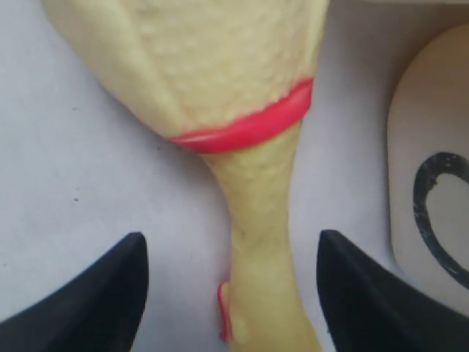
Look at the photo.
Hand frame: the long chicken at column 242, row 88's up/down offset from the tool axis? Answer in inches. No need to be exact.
2 in up

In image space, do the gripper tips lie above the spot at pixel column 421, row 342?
yes

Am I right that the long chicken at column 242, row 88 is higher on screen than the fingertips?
yes

